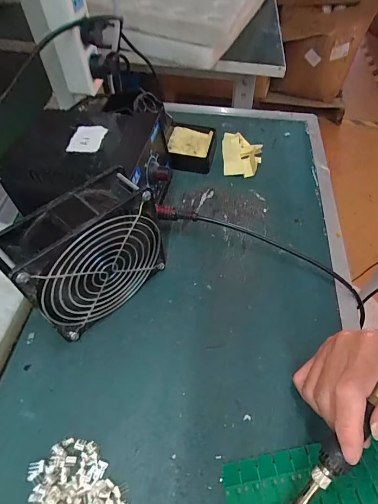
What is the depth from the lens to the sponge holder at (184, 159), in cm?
46.3
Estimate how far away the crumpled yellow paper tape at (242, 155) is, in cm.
46.7
